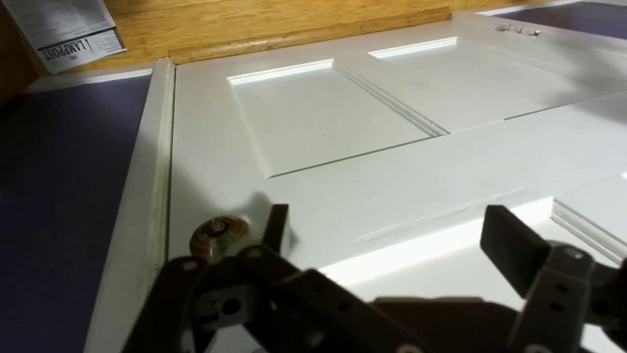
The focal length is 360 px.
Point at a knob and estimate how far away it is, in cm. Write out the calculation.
Pixel: (215, 235)
Endpoints: (206, 221), (227, 249)
Apparent size = √((227 − 206)² + (249 − 221)²) = 35 px
True size ≈ 3.1 cm
Distance = focal length × true size / apparent size = 360 × 3.1 / 35 = 31.9 cm
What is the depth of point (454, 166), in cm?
44.7
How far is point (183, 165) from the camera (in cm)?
52.4
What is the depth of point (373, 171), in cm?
45.8
